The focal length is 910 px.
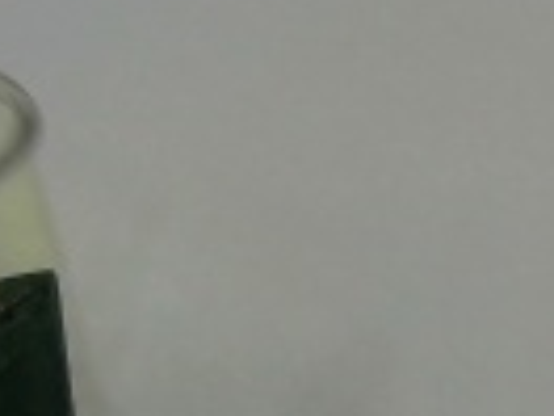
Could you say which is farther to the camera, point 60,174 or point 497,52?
point 497,52

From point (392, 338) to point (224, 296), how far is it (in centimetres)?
3.8

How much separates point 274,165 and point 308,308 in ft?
0.147

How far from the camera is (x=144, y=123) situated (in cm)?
24.2

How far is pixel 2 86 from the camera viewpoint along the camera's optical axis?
0.250m

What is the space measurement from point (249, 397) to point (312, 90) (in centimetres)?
9.6

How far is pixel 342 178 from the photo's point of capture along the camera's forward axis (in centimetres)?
23.0

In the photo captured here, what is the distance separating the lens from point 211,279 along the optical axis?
0.684ft

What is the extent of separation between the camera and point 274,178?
0.754 feet

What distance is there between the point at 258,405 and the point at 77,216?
0.066 meters

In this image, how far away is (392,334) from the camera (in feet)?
0.650

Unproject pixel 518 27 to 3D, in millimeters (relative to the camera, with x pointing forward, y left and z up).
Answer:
(273, -73, 55)

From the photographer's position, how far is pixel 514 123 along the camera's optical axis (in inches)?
9.62

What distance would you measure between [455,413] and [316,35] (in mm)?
126

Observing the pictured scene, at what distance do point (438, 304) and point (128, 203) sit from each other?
0.077 m

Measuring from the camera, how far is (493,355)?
194mm

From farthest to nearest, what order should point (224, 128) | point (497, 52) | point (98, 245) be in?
point (497, 52) → point (224, 128) → point (98, 245)

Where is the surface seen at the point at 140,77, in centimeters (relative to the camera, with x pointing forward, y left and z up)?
(25.4, 3.5, 3.4)

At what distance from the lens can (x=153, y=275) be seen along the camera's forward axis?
20.9 centimetres

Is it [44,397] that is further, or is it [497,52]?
[497,52]

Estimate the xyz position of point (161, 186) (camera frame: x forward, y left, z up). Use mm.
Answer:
(227, 26, 5)

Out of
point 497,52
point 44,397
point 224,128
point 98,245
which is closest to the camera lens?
point 44,397
